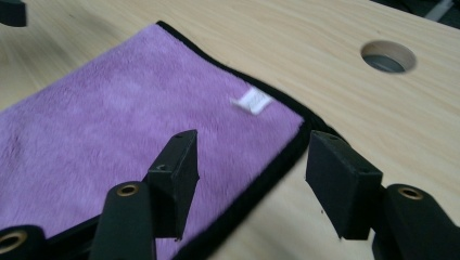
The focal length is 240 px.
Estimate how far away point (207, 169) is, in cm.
16.1
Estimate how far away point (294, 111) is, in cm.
18.1
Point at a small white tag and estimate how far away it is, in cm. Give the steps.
Position in the image: (251, 101)
Opposite edges: (243, 109), (261, 91)
Apparent size = sqrt((261 - 243)^2 + (109 - 91)^2) = 25 px
True size ≈ 2.1 cm
Depth = focal length * true size / apparent size = 240 * 2.1 / 25 = 20.2 cm
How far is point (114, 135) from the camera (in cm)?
17.9
